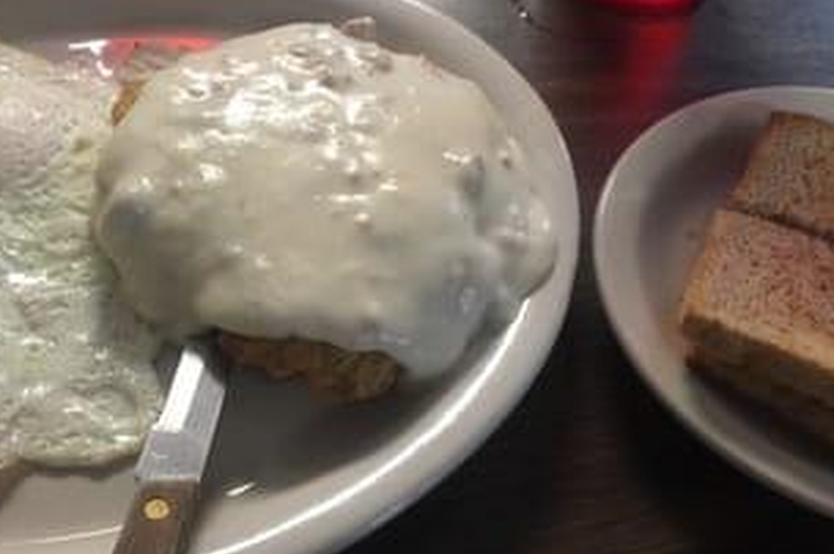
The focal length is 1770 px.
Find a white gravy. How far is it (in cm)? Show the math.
Pixel: (322, 201)
Edges: (102, 163), (552, 234)
Size in pixels = sqrt((552 - 102)^2 + (234 - 163)^2) = 456 px
True size ≈ 11.3 cm
Depth = focal length * true size / size in pixels = 1770 * 11.3 / 456 = 43.9 cm
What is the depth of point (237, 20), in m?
0.534
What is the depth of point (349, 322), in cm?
42.1
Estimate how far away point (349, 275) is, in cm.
42.6
